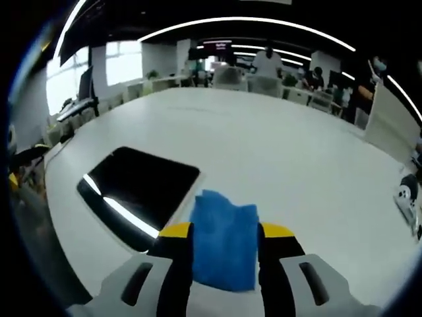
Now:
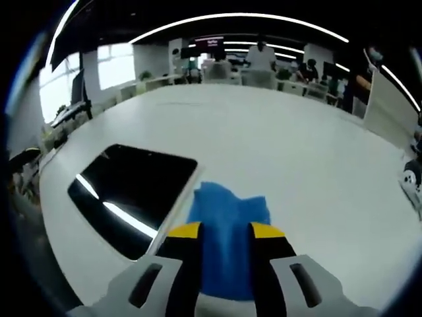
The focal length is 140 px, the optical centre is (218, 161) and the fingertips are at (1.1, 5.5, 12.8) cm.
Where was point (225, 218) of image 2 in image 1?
[221, 222]
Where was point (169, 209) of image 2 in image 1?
[173, 211]
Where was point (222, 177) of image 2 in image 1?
[221, 185]
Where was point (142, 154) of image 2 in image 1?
[149, 158]
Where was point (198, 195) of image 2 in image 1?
[199, 200]
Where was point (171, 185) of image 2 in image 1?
[175, 190]
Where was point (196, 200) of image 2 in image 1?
[196, 205]
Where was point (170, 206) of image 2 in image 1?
[174, 209]
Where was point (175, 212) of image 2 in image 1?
[178, 214]
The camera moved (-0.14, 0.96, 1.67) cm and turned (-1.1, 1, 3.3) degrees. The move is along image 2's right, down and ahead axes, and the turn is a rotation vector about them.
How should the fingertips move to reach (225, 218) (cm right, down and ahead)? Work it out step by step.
Same point in image 1: (221, 222)
Lens distortion: small
With the camera's turn undone = (221, 222) rotated by (1.1, -1, -3.3) degrees = (222, 219)
Disparity in x = 222 - 225 = -3 px, too small to triangulate
Depth ≈ 10.8 cm
Right of the camera ≈ 0.6 cm
Down from the camera ≈ 4.7 cm
From the fingertips = (right, down, depth) - fingertips = (0.6, 4.7, 10.8) - (1.1, 5.5, 12.8) = (-0.5, -0.8, -2.0) cm
Would the fingertips close on that exact spot? yes
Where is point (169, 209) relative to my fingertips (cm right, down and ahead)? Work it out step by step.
Same point in image 1: (173, 211)
Lens distortion: small
With the camera's turn undone = (173, 211) rotated by (1.1, -1, -3.3) degrees = (173, 211)
Disparity in x = 173 - 169 = 4 px, too small to triangulate
Depth ≈ 13.6 cm
Right of the camera ≈ -5.1 cm
Down from the camera ≈ 5.0 cm
From the fingertips = (right, down, depth) - fingertips = (-5.1, 5.0, 13.6) - (1.1, 5.5, 12.8) = (-6.2, -0.5, 0.8) cm
Would the fingertips close on that exact spot? no
